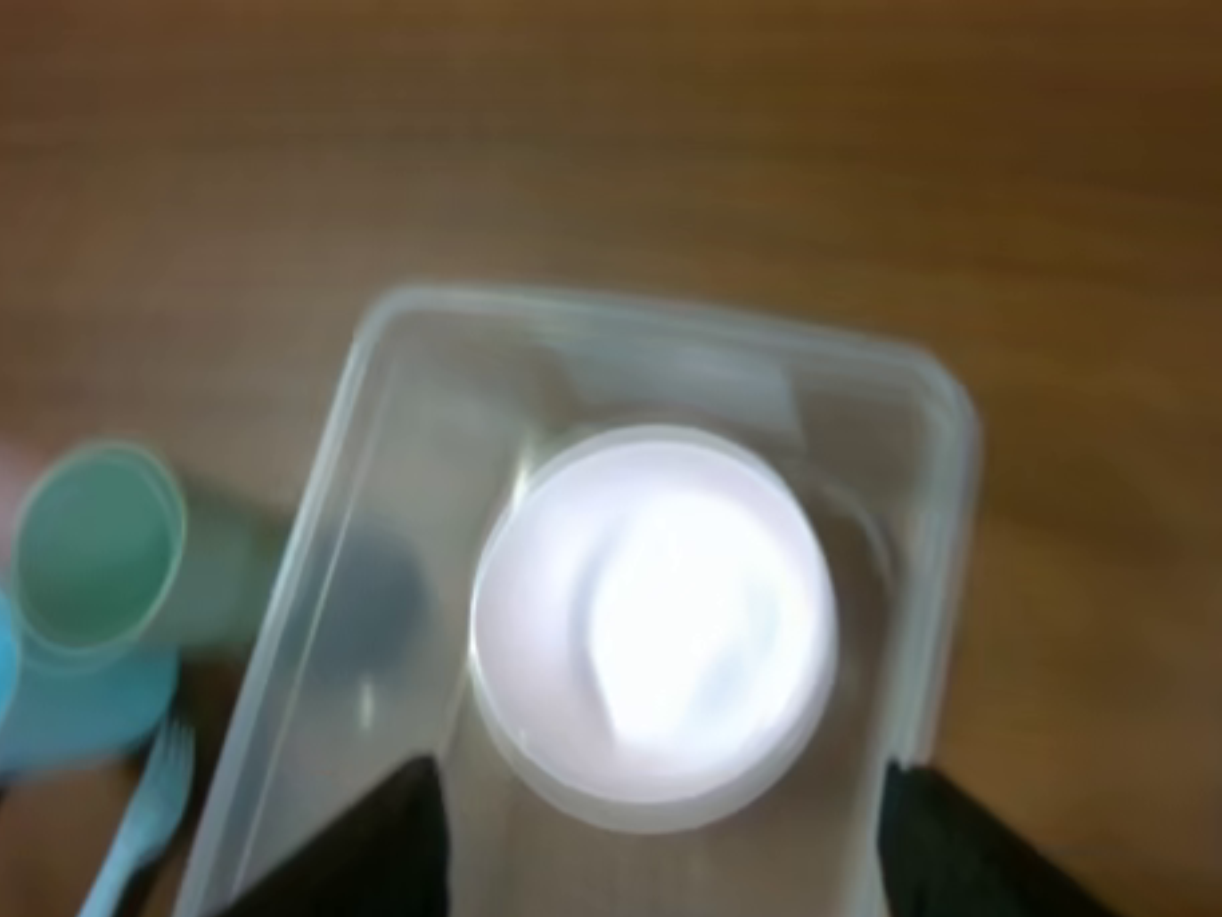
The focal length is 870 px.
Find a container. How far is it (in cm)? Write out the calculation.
Pixel: (490, 372)
Opposite edges: (275, 594), (936, 710)
Apparent size = √((936 - 275)² + (710 - 594)²) = 671 px
True size ≈ 21.7 cm
Depth = focal length · true size / apparent size = 870 · 21.7 / 671 = 28.1 cm
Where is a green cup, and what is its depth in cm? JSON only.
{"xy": [145, 552], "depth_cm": 33.6}
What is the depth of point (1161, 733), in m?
0.279
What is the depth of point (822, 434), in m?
0.302
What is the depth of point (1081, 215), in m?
0.325
